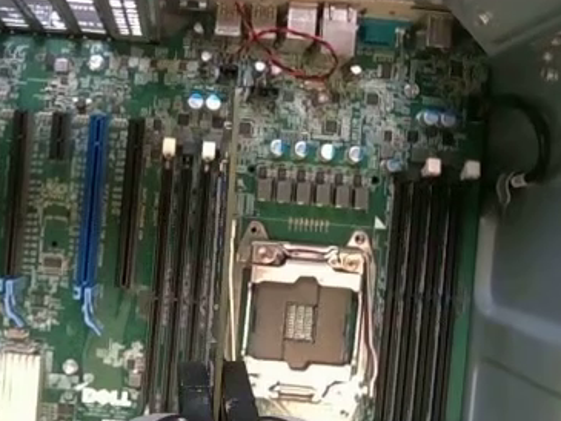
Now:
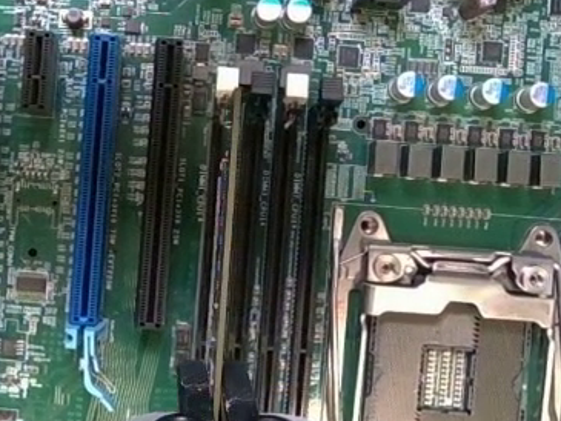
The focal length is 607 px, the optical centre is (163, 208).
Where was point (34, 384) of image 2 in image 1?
[54, 323]
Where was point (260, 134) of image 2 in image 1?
[190, 175]
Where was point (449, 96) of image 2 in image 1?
[302, 154]
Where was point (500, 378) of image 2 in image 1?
[332, 322]
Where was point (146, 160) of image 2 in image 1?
[123, 189]
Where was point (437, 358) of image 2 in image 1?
[295, 310]
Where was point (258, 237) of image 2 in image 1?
[189, 236]
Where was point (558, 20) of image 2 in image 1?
[371, 108]
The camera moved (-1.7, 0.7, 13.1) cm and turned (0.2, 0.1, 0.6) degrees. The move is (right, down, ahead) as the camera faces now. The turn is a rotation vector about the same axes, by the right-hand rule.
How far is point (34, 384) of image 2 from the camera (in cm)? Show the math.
Same point in image 1: (54, 323)
Lens distortion: small
Corrected for the turn = (54, 323) rotated by (-0.2, -0.1, -0.6) degrees = (54, 326)
Disparity in y = 326 - 384 = -58 px
Pixels from centre = 326 - 208 = 118 px
Depth = (focal length * move down - pixels from centre * move ahead) / disparity = (607 * 0.7 - 118 * 13.1) / (-58) = (424.9 - 1545.8) / (-58) = -1120.9 / (-58) = 19.3 cm
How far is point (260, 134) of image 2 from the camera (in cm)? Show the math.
Same point in image 1: (190, 175)
Lens distortion: small
Corrected for the turn = (190, 175) rotated by (-0.2, -0.1, -0.6) degrees = (189, 177)
Disparity in x = 189 - 260 = -71 px
Pixels from centre = 189 - 163 = 26 px
Depth = (focal length * move right - pixels from centre * move ahead) / disparity = (607 * (-1.7) - 26 * 13.1) / (-71) = (-1031.9 - 340.6) / (-71) = -1372.5 / (-71) = 19.3 cm
